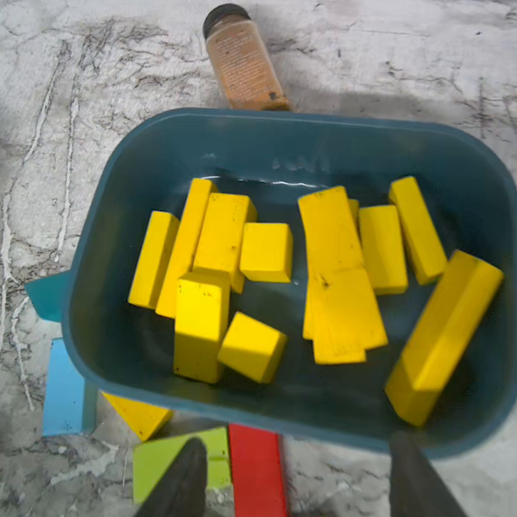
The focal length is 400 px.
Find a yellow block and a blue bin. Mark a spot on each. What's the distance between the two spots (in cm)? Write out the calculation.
Yellow block: at (161, 224), depth ~ 27.1 cm
Blue bin: at (271, 158), depth ~ 28.0 cm
Offset in the image plane ~ 8.7 cm
Depth offset = 28.0 - 27.1 = 0.9 cm
Distance = sqrt(offset in the image plane**2 + depth offset**2) = sqrt(8.7**2 + 0.9**2) = 8.7 cm
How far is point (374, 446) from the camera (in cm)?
18.2
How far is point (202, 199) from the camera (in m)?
0.27
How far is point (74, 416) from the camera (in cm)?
25.6
